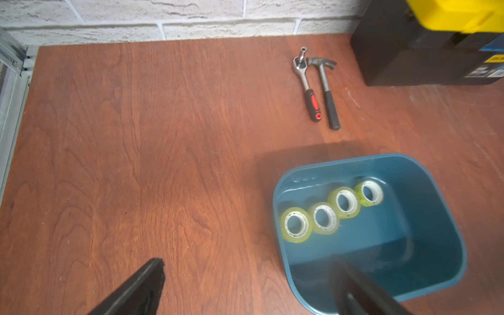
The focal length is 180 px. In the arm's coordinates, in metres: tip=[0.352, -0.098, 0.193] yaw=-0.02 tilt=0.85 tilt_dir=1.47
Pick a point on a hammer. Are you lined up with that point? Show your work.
Hammer: at (321, 62)
Going straight down, the gripper lands at: (238, 245)
Offset right in the picture ≈ 0.175 m
Offset up in the picture ≈ 0.344 m
Picture right, in the arm's axes = (cos(yaw), sin(yaw)) = (cos(-0.02), sin(-0.02)) = (1.000, -0.020)
Picture up, in the arm's axes = (-sin(yaw), cos(yaw)) = (0.020, 1.000)
Move = offset right × picture right + offset up × picture up = 0.175 × (1.000, -0.020) + 0.344 × (0.020, 1.000) = (0.182, 0.340) m
Target = tip + move = (0.352, -0.098) + (0.182, 0.340) = (0.534, 0.242) m
Distance to move = √(0.182² + 0.340²) = 0.386 m
Lined up (within 0.02 m)? 0.386 ≥ 0.02, so no
